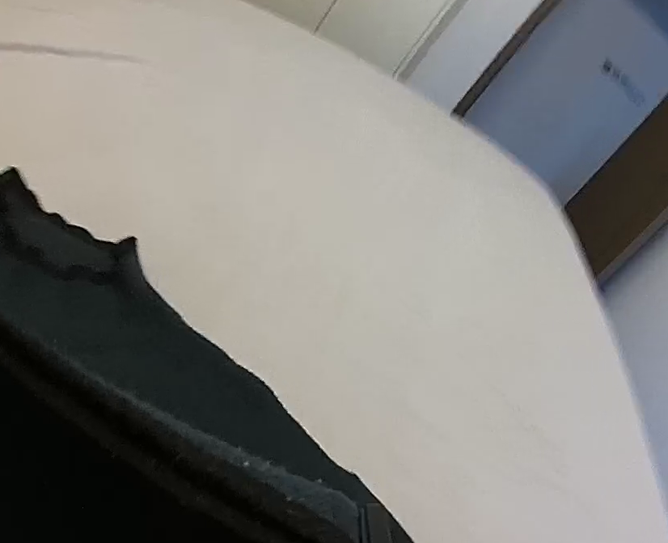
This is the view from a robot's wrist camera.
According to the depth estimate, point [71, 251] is twenty-six centimetres from the camera.
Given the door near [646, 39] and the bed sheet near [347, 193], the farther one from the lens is the door.
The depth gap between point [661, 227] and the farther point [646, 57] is seventy-seven centimetres.
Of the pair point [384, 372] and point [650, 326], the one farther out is point [650, 326].
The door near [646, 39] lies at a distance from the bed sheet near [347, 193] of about three hundred twenty-one centimetres.
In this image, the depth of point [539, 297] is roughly fifty-seven centimetres.
